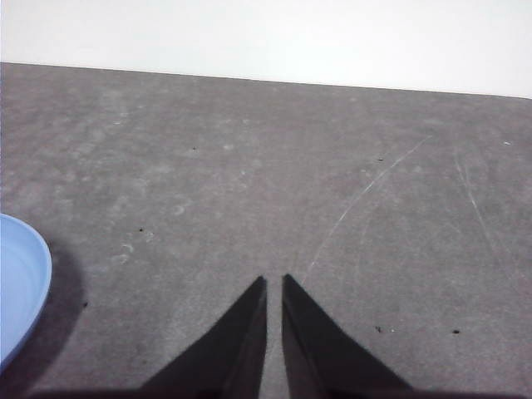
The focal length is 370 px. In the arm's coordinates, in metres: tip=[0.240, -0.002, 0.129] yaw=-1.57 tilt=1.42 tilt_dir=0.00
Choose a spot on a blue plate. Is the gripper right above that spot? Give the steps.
Blue plate: at (18, 287)
Where the gripper would land: below the picture
Gap right in the picture ≈ -0.170 m
Gap up in the picture ≈ 0.095 m
Picture right, in the arm's axes = (cos(yaw), sin(yaw)) = (cos(-1.57), sin(-1.57)) = (0.001, -1.000)
Picture up, in the arm's axes = (-sin(yaw), cos(yaw)) = (1.000, 0.001)
Move = gap right × picture right + gap up × picture up = -0.170 × (0.001, -1.000) + 0.095 × (1.000, 0.001) = (0.095, 0.170) m
Goal = tip + move = (0.240, -0.002) + (0.095, 0.170) = (0.335, 0.168) m
Distance to move = √(0.095² + 0.170²) = 0.195 m
Lined up (within 0.02 m)? 0.195 ≥ 0.02, so no
